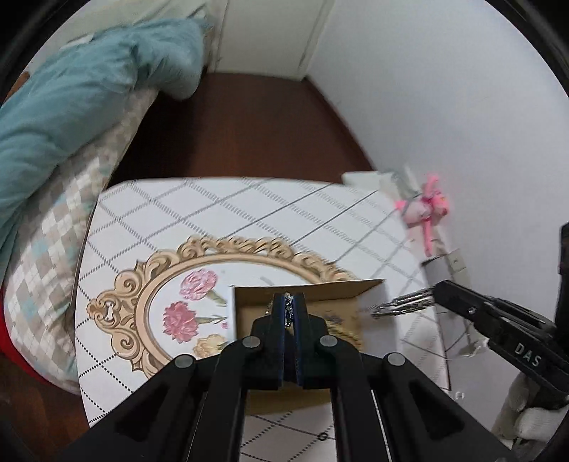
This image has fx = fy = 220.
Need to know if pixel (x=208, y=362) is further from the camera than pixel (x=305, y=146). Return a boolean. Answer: False
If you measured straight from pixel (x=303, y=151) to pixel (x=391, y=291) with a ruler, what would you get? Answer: 102.6 cm.
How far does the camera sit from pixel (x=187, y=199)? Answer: 30.0 cm.
